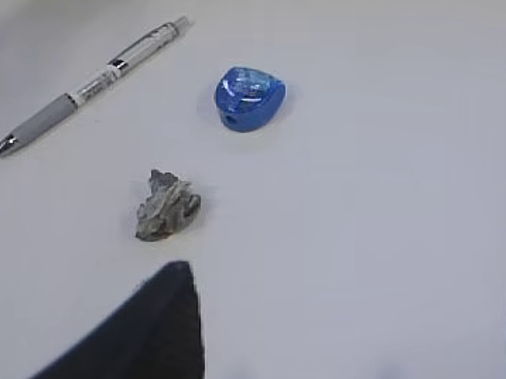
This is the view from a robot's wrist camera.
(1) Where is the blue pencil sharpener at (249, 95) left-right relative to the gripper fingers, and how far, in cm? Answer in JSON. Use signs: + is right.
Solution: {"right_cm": -5.5}
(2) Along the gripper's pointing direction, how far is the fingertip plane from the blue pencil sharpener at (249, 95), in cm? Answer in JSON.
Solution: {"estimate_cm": 28.6}
